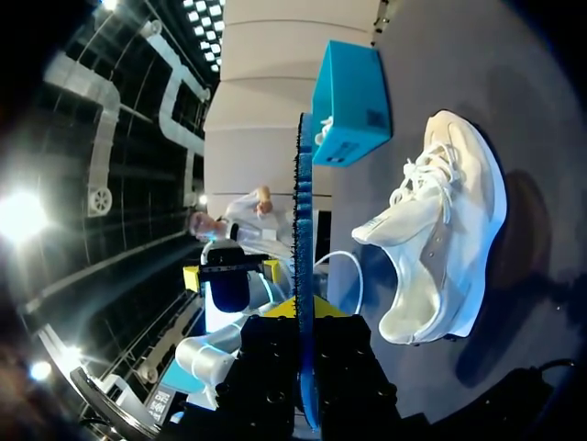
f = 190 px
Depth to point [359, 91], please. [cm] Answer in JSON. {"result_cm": 35.5}
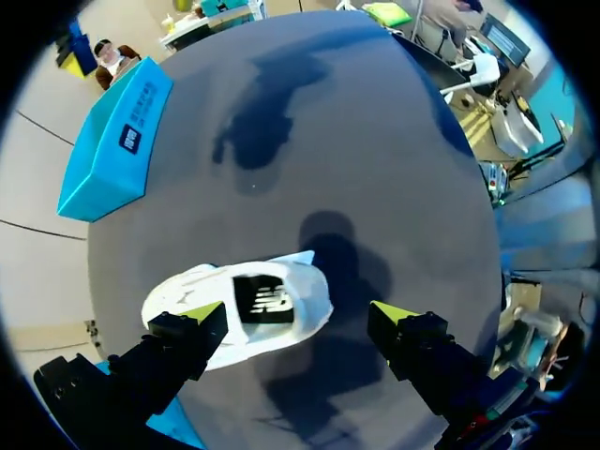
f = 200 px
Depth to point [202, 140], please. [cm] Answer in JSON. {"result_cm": 30.6}
